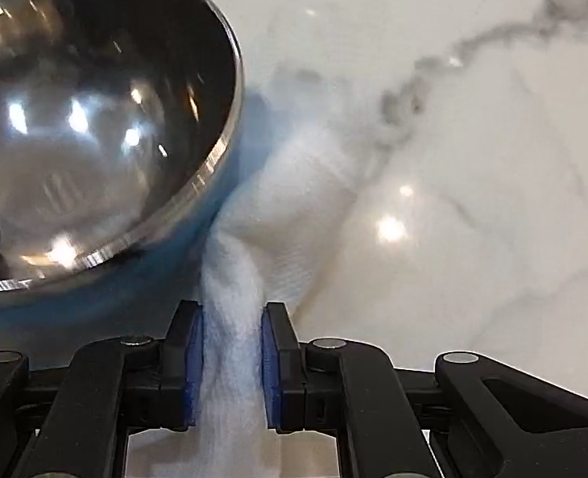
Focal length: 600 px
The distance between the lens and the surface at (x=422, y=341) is 19.7 centimeters.
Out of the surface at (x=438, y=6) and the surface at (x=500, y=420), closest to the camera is the surface at (x=500, y=420).
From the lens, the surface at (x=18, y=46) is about 17.6 centimeters away.
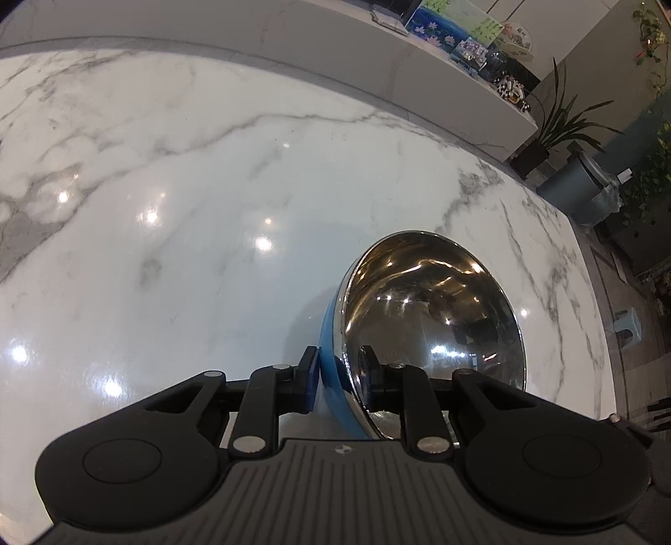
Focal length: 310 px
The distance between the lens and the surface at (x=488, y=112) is 117.2 centimeters.
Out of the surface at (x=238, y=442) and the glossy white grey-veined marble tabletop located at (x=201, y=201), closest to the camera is the surface at (x=238, y=442).
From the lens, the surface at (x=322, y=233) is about 23.2 centimeters away.
